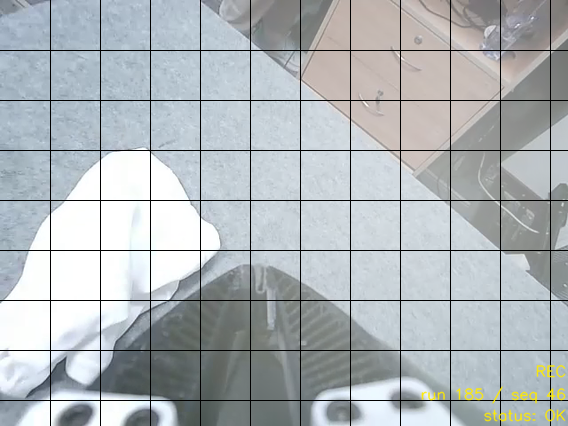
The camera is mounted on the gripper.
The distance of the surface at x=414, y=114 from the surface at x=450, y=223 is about 35.5 in.
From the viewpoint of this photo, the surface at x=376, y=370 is 3.3 in away.
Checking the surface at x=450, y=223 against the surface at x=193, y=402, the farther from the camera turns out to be the surface at x=450, y=223.
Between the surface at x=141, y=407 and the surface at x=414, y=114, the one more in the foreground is the surface at x=141, y=407.
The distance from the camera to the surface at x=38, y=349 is 11.4 in.
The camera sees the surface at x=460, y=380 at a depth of 15.7 in.
